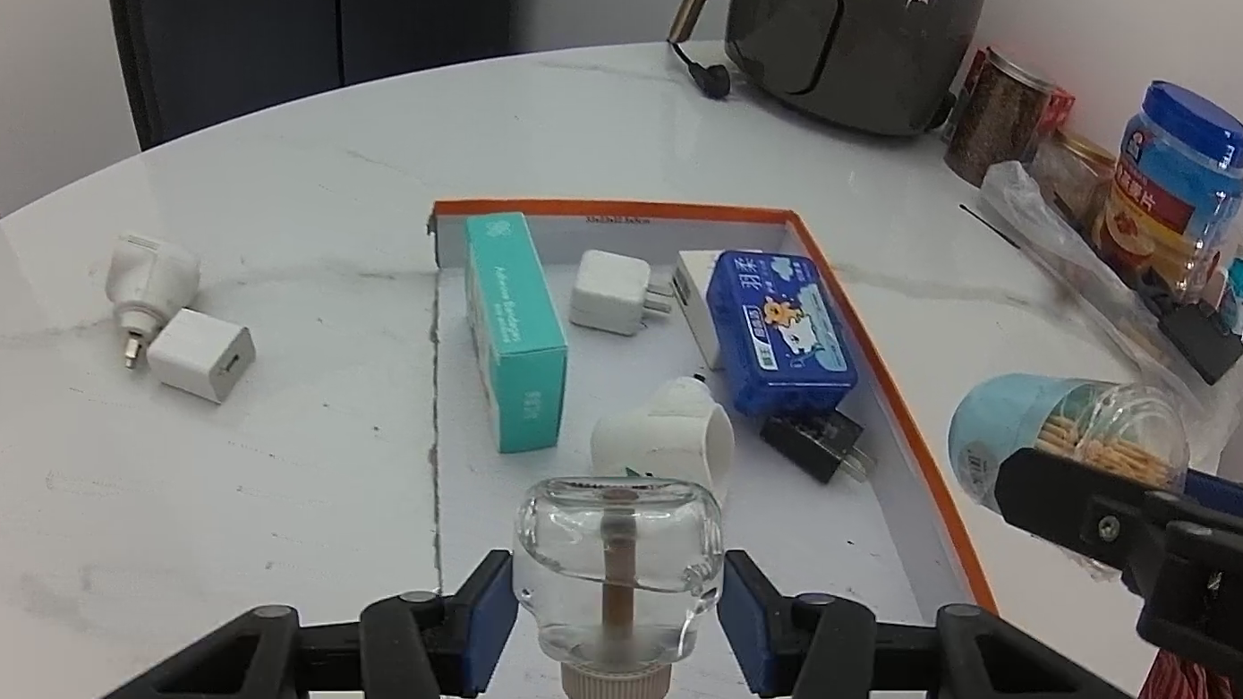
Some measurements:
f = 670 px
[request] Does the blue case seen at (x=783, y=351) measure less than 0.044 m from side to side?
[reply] No
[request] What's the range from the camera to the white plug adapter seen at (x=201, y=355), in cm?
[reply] 30 cm
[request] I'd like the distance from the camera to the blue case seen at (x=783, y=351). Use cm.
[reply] 31 cm
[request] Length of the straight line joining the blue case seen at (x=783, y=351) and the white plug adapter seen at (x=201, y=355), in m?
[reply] 0.30 m
